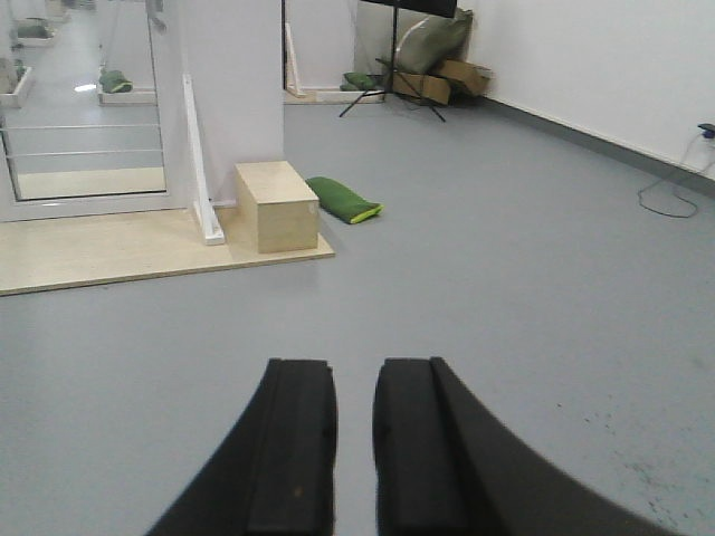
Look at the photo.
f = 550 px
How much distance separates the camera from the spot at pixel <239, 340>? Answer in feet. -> 5.4 feet
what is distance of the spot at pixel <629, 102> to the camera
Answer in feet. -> 11.3 feet
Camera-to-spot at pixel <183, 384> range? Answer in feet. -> 4.8 feet
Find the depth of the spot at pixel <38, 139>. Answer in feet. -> 7.1 feet
